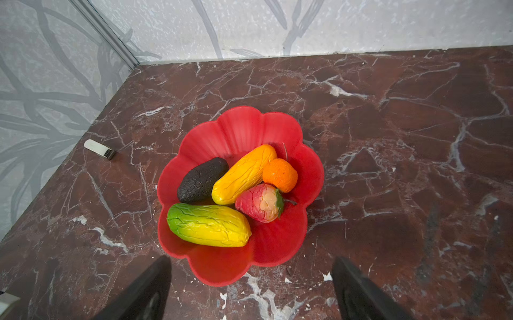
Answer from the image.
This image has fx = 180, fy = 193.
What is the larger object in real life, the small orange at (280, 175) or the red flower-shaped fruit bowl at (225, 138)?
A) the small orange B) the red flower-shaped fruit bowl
B) the red flower-shaped fruit bowl

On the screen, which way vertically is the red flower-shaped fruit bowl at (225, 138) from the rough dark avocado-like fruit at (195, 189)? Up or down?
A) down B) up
B) up

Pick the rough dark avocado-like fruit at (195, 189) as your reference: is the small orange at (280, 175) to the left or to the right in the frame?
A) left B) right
B) right

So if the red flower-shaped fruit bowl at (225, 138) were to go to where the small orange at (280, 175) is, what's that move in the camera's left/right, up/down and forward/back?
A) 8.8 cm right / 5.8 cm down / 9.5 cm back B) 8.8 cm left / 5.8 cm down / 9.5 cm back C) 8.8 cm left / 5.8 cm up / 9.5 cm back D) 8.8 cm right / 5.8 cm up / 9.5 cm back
A) 8.8 cm right / 5.8 cm down / 9.5 cm back

